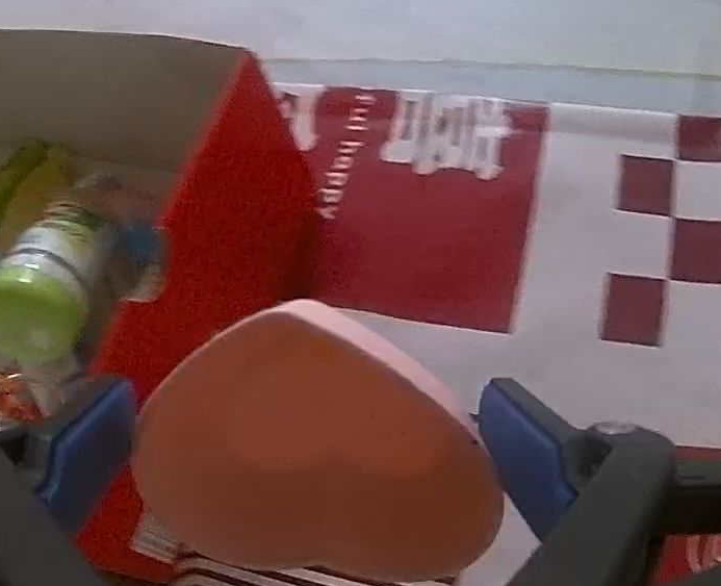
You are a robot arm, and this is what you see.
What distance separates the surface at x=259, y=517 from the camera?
0.137 meters.
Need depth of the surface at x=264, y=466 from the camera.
0.133 meters.
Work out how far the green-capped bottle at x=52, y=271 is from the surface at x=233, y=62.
0.114 meters.
